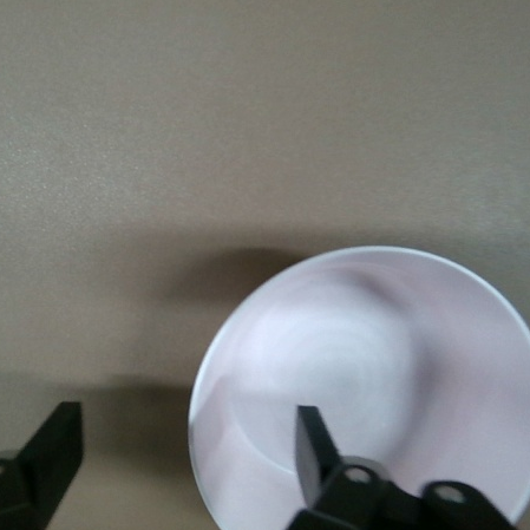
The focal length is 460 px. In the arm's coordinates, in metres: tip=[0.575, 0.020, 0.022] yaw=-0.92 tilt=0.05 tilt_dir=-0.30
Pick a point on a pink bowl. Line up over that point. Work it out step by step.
Pink bowl: pixel (390, 381)
Spot straight below the gripper: (188, 440)
Error right in the picture ≈ 0.083 m
Error up in the picture ≈ 0.011 m
Picture right, in the arm's axes = (cos(yaw), sin(yaw)) = (cos(-0.92), sin(-0.92)) = (0.606, -0.796)
Picture up, in the arm's axes = (-sin(yaw), cos(yaw)) = (0.796, 0.606)
Move = error right · picture right + error up · picture up = 0.083 · (0.606, -0.796) + 0.011 · (0.796, 0.606) = (0.059, -0.059) m
New position = tip + move = (0.575, 0.020) + (0.059, -0.059) = (0.634, -0.039) m
Length of the move = √(0.059² + (-0.059)²) = 0.083 m
Lined up to begin with (within 0.02 m)? 0.083 ≥ 0.02, so no
